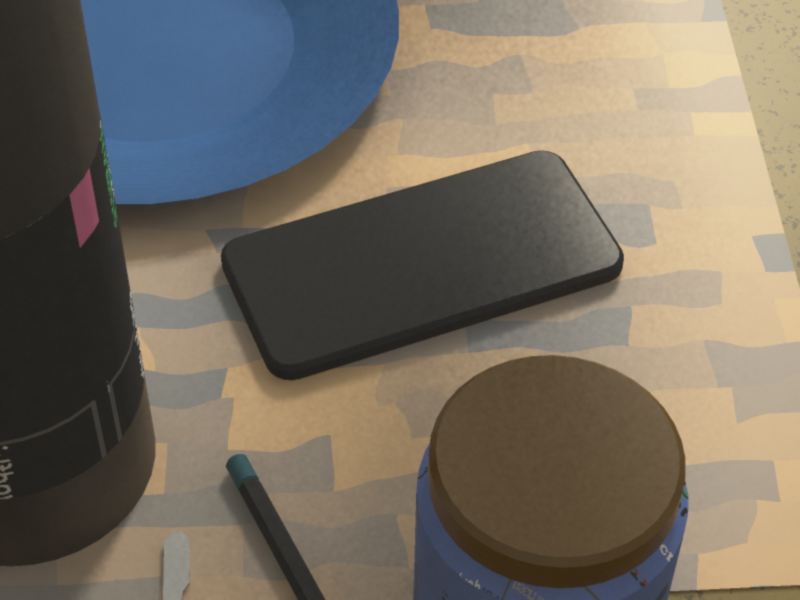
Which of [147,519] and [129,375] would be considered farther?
[147,519]

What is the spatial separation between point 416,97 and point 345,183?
57 mm

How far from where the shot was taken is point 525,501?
47.9cm

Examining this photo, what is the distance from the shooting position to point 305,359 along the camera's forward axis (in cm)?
61.9

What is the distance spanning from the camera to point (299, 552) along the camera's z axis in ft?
1.88

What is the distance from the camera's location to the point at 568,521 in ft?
1.56

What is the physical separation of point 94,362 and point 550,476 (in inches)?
5.57

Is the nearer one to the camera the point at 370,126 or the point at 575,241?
the point at 575,241

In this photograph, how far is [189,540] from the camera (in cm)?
57.7

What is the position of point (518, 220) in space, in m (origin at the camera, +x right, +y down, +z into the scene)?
(0.045, -0.030, 0.663)

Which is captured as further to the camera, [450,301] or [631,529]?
[450,301]

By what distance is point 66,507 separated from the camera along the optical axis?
0.56m

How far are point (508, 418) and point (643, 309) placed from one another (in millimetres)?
163

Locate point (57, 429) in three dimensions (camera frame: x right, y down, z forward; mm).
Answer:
(-104, 39, 527)

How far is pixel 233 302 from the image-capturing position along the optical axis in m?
0.65

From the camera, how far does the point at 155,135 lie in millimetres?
697

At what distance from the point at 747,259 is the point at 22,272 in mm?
303
